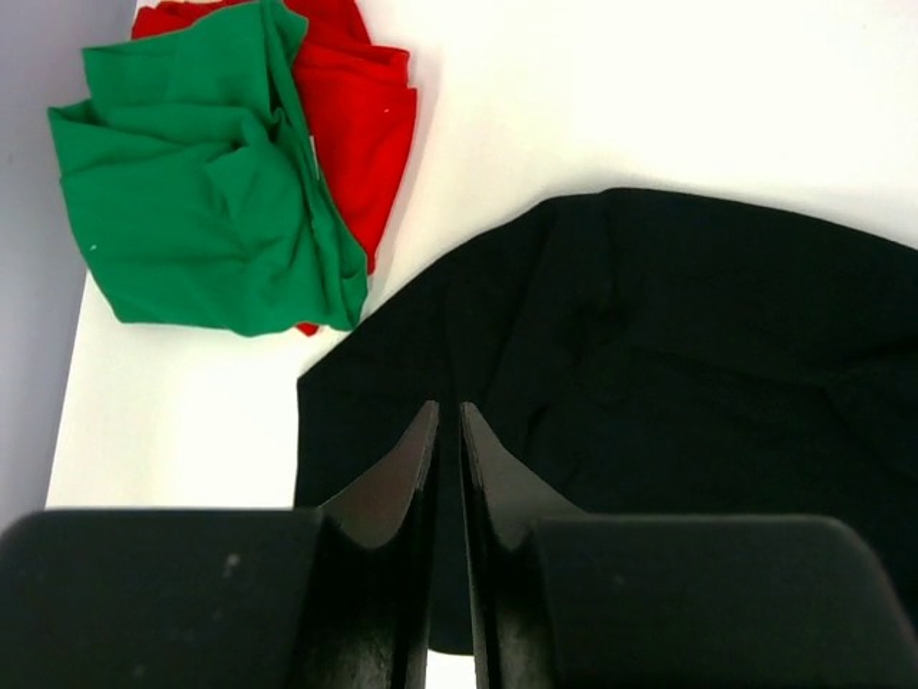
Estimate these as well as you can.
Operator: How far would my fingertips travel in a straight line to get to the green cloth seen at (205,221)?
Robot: approximately 13.0 inches
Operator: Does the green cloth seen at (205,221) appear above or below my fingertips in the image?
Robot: above
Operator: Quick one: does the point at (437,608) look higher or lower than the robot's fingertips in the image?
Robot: lower
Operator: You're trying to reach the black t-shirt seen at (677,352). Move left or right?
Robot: right
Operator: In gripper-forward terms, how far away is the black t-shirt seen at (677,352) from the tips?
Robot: approximately 6.6 inches
